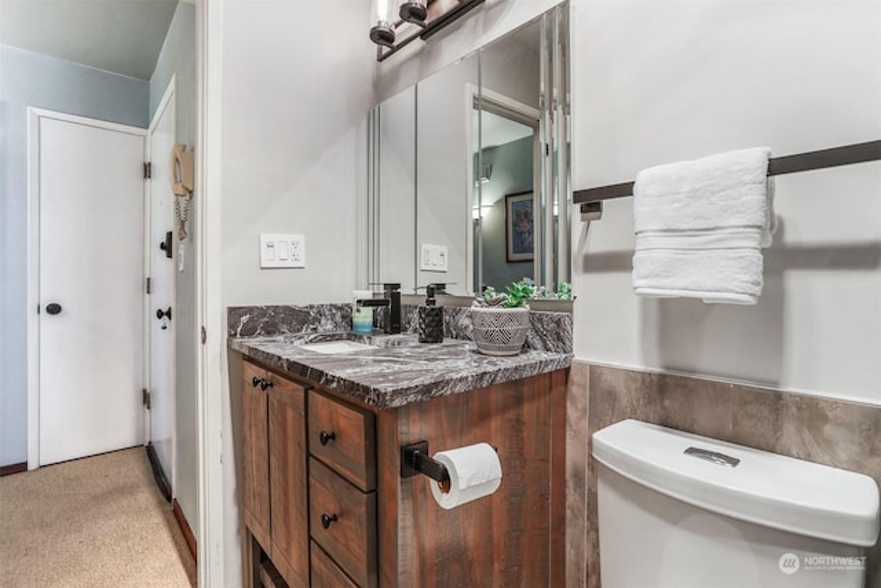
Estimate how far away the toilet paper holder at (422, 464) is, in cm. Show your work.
Opposite edges: (400, 472), (448, 472)
Real size ≈ 8.0 cm
Size in pixels = 448 - 400 = 48 px
Focal length ≈ 440 px
Depth = focal length × real size / size in pixels = 440 × 8.0 / 48 = 73.3 cm
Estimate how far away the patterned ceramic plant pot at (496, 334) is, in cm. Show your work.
Opposite edges: (471, 325), (528, 325)
Real size ≈ 13.5 cm
Size in pixels = 528 - 471 = 57 px
Depth = focal length × real size / size in pixels = 440 × 13.5 / 57 = 104.2 cm
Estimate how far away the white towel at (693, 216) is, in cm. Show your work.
Opposite edges: (707, 156), (707, 303)
Real size ≈ 25.0 cm
Size in pixels = 303 - 156 = 147 px
Depth = focal length × real size / size in pixels = 440 × 25.0 / 147 = 74.8 cm
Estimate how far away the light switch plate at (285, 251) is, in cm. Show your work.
Opposite edges: (259, 251), (305, 251)
Real size ≈ 15.8 cm
Size in pixels = 305 - 259 = 46 px
Depth = focal length × real size / size in pixels = 440 × 15.8 / 46 = 151.1 cm
